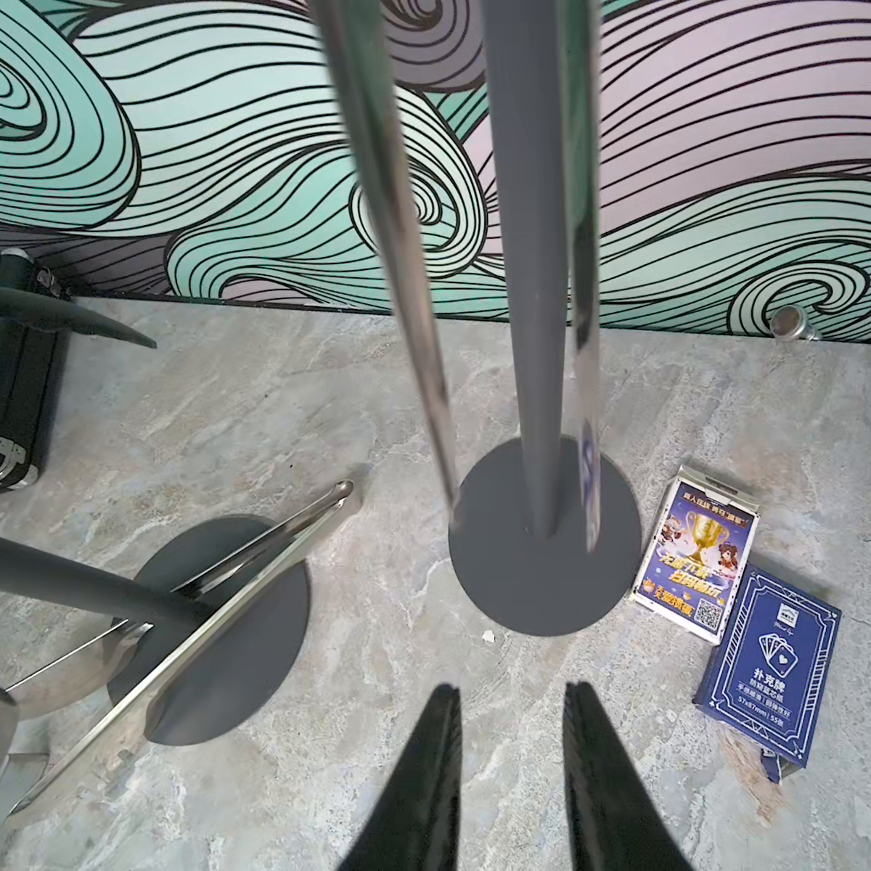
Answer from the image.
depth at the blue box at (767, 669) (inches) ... 12
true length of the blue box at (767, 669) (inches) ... 4
